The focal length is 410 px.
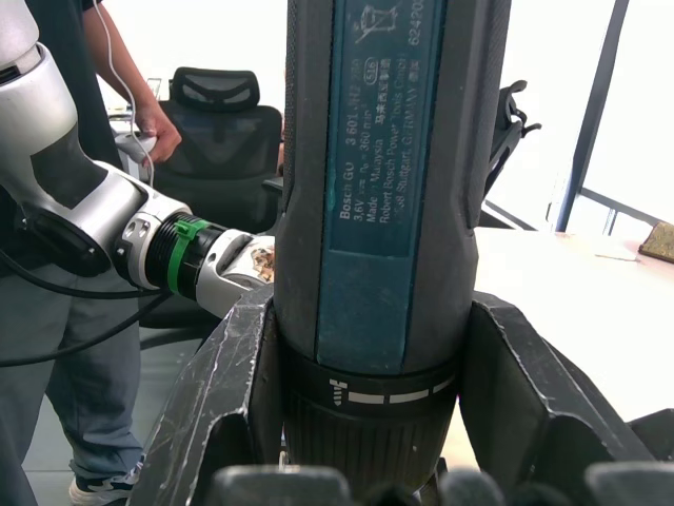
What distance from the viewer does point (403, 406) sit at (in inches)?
2.90

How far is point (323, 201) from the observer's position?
6.4 cm

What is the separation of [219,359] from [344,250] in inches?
1.01

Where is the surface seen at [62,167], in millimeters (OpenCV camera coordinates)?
(-173, -53, 258)

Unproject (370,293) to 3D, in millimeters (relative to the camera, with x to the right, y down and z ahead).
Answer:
(5, 7, 65)

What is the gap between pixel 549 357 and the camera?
0.211 ft

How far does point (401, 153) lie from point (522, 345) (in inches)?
1.42

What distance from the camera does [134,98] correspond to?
799 mm

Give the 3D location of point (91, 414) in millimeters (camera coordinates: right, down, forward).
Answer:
(-479, 318, 796)

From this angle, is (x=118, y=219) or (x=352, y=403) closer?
(x=352, y=403)

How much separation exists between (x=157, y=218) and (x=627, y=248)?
66.5cm

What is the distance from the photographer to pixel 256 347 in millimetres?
66

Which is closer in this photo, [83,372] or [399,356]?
[399,356]

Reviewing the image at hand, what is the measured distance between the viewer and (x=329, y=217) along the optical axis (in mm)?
64

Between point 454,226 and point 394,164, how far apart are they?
0.014 m

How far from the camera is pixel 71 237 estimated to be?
263mm

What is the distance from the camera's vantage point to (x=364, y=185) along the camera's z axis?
0.062 m

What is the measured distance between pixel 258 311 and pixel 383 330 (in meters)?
0.024

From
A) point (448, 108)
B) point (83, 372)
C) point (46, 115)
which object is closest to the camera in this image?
point (448, 108)

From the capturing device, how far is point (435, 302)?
6.7 centimetres

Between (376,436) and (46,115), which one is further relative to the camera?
(46,115)

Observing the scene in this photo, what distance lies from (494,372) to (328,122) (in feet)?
0.159

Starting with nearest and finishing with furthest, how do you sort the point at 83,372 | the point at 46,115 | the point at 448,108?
the point at 448,108 → the point at 46,115 → the point at 83,372
